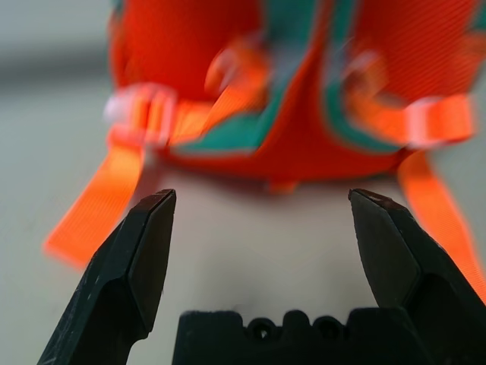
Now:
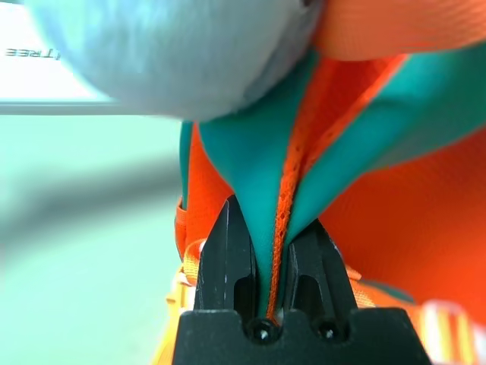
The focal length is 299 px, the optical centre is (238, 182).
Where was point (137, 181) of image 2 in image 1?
[37, 54]
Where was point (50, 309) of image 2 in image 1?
out of view
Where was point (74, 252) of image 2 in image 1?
out of view
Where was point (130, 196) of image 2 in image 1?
[25, 69]
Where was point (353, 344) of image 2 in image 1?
on the gripper
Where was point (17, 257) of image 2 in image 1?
out of view
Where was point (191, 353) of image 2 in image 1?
on the gripper
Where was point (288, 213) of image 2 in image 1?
moved
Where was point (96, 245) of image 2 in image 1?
out of view
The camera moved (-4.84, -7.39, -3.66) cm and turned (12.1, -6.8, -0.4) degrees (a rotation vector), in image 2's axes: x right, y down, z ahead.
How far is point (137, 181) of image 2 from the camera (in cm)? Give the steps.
In image 1: (37, 54)
Lens distortion: small
With the camera's turn undone = (37, 54) rotated by (-12.1, 6.8, 0.4) degrees = (96, 128)
Parallax in y = 128 − 181 = -53 px
Pixels from centre = 128 − 182 = -54 px
Depth = (focal length × move down − pixels from centre × move ahead) ÷ parallax = (299 × (-7.39) − (-54) × (-3.66)) ÷ (-53) = (-2209.61 − 197.64) ÷ (-53) = -2407.25 ÷ (-53) = 45.4 cm
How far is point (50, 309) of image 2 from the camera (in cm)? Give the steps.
In image 1: out of view, so can't triangulate
Depth ≈ 29.0 cm
